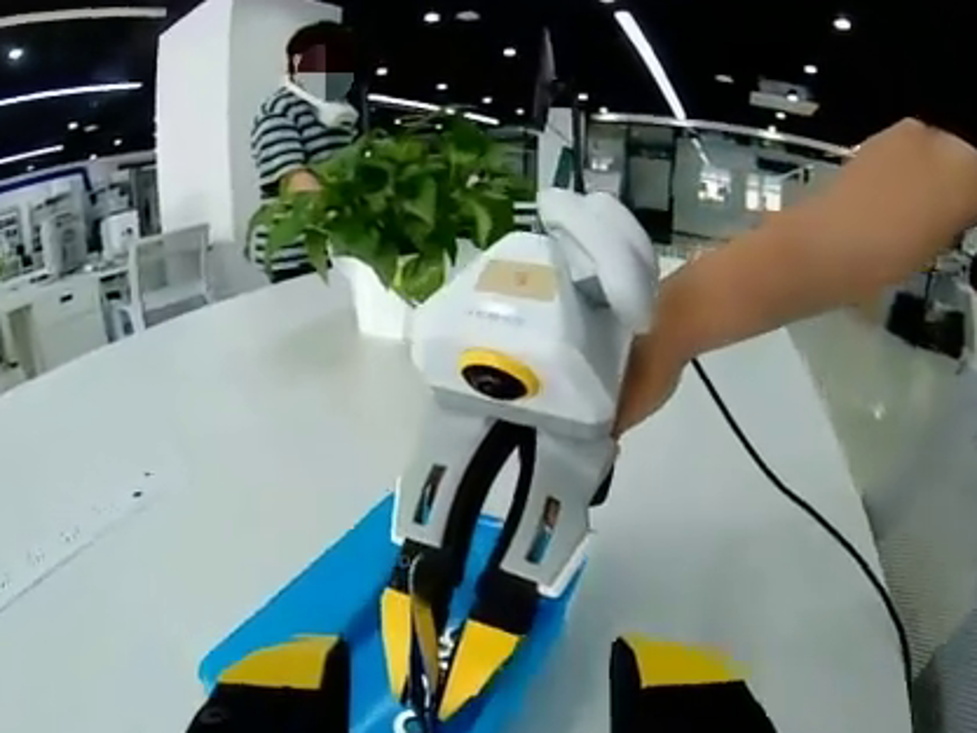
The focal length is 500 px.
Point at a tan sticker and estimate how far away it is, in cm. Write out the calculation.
Position in the image: (509, 277)
Endpoints: (480, 274), (557, 284)
Span in pixels = √((557 - 480)² + (284 - 274)²) = 78 px
Actual span ≈ 2.4 cm
Distance = focal length · actual span / span in pixels = 500 · 2.4 / 78 = 15.4 cm
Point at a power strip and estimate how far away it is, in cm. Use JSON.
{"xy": [108, 509], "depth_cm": 34.0}
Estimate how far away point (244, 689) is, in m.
0.07
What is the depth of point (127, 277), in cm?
208.7
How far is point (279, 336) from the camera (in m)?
0.76
